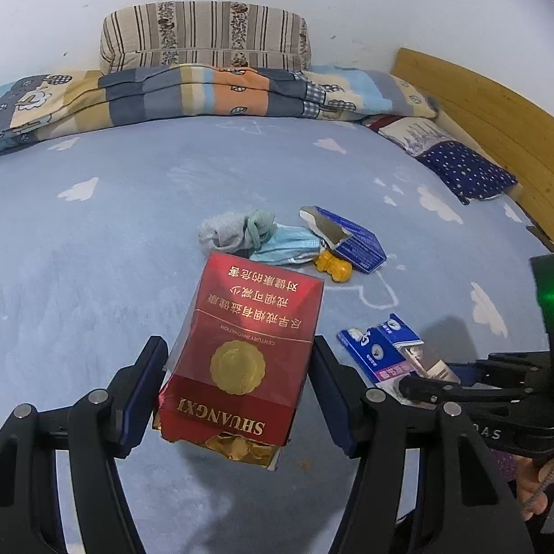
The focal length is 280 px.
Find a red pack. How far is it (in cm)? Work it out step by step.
Position in the image: (242, 352)
Opposite edges: (182, 341), (305, 377)
Size in pixels = √((305 − 182)² + (377 − 341)²) = 128 px
Actual size ≈ 4.9 cm
Distance from the camera = focal length × actual size ÷ size in pixels = 280 × 4.9 ÷ 128 = 10.7 cm
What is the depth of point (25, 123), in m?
0.517
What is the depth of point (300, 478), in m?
0.163
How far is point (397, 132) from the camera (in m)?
0.739
